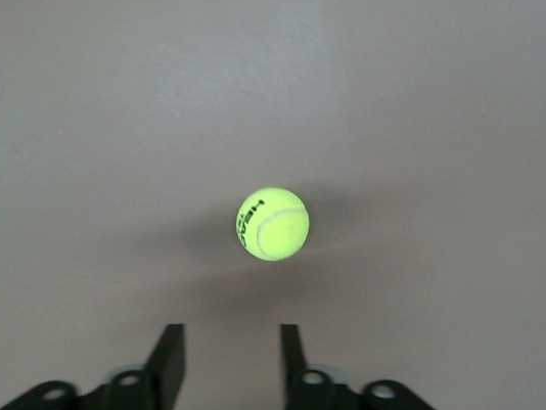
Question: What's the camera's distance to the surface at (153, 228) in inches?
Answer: 14.5 inches

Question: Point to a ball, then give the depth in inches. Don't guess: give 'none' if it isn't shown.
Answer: (271, 222), 12.7 inches

